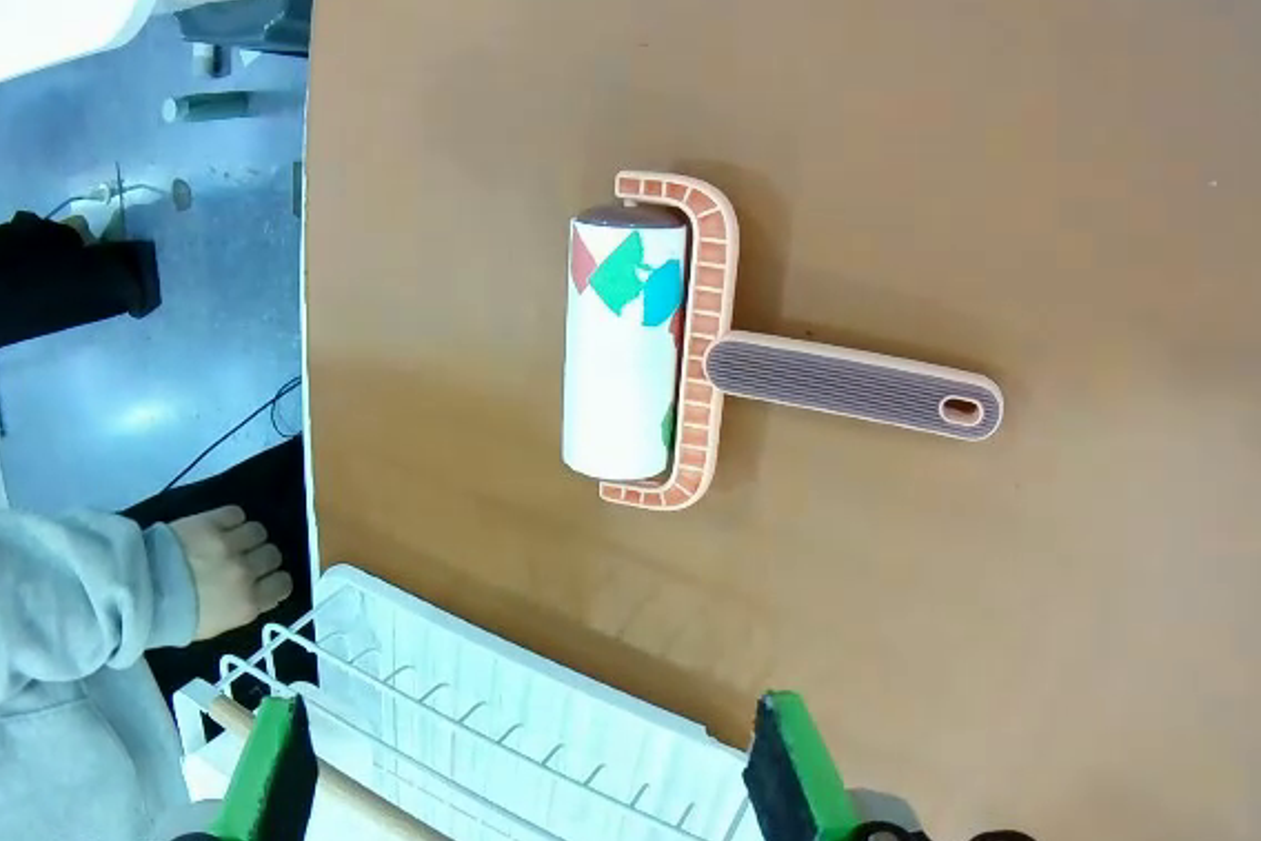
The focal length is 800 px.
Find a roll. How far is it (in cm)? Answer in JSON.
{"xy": [627, 247], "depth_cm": 28.3}
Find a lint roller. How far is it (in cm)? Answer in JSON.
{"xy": [873, 387], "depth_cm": 28.3}
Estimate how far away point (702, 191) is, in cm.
28.5
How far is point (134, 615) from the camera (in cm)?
49.2
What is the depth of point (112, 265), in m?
1.402
